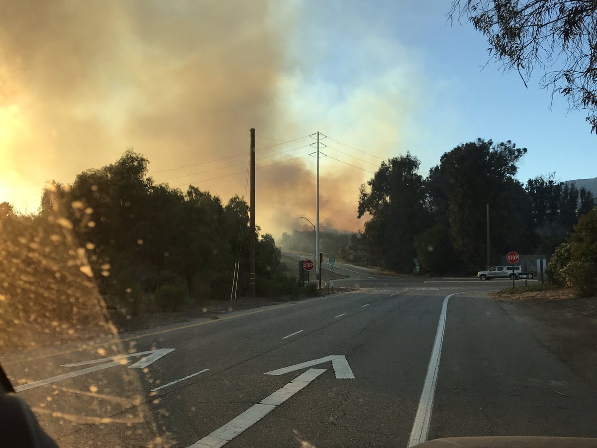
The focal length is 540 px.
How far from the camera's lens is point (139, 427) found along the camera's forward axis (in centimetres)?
599

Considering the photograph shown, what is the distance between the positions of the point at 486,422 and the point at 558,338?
32.1ft

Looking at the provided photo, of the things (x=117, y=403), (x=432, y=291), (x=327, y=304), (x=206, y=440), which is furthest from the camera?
(x=432, y=291)

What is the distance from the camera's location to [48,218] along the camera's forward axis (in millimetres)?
23406

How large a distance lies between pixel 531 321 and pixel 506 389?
12462 mm

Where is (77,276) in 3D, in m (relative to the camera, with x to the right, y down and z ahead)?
(-7.14, 1.70, 17.30)

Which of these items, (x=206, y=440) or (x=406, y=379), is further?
(x=406, y=379)

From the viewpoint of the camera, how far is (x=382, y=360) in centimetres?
1069

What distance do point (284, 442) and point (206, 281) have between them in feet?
80.7

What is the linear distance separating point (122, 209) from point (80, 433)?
27940 mm

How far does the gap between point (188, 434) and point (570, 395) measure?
5.64 meters

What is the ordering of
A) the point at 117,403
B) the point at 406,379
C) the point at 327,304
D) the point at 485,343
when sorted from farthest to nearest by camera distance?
the point at 327,304 > the point at 485,343 > the point at 406,379 > the point at 117,403

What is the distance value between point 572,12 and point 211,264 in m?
28.8

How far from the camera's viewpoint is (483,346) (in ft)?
42.3

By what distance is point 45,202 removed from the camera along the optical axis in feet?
104

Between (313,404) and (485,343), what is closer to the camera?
(313,404)

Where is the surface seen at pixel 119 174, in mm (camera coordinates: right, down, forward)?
(-10846, -2972, 32469)

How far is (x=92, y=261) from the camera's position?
61.4 feet

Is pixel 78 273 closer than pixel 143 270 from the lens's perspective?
Yes

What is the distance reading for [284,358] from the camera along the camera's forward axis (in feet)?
35.3

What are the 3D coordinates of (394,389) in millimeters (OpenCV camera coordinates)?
(1444, 2493, 8070)

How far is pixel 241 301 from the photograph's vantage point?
28.9 m

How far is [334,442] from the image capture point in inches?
219
